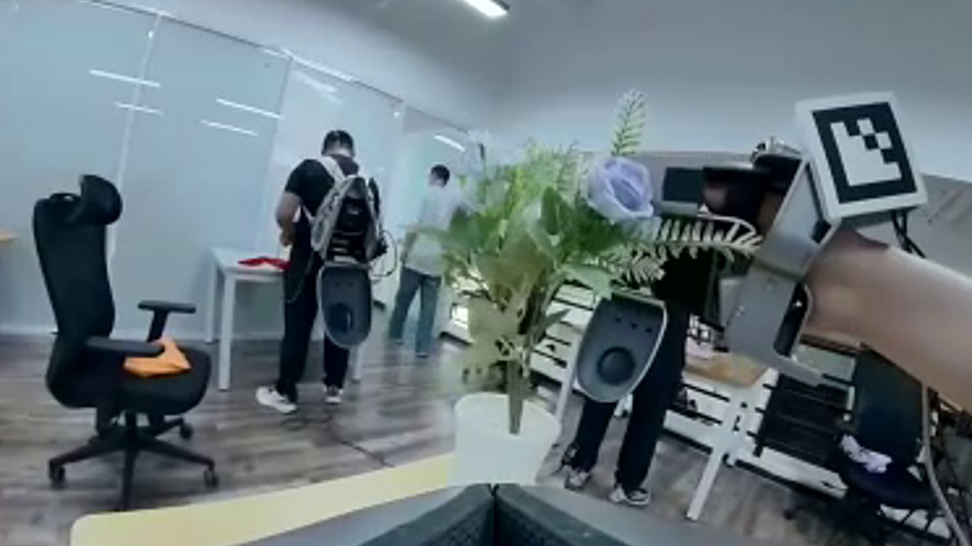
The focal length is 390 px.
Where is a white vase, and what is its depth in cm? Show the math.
Location: (484, 450)
Endpoints: (456, 437), (552, 445)
Size in the image = sqrt((552 - 456)**2 + (445 - 437)**2) = 96 px
Actual size ~ 7.1 cm
Distance from the camera = focal length * actual size / size in the image = 390 * 7.1 / 96 = 28.8 cm
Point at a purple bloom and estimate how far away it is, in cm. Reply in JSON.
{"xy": [620, 186], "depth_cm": 21.4}
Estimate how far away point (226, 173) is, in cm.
283.8
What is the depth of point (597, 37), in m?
3.63
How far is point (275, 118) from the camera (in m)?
3.03
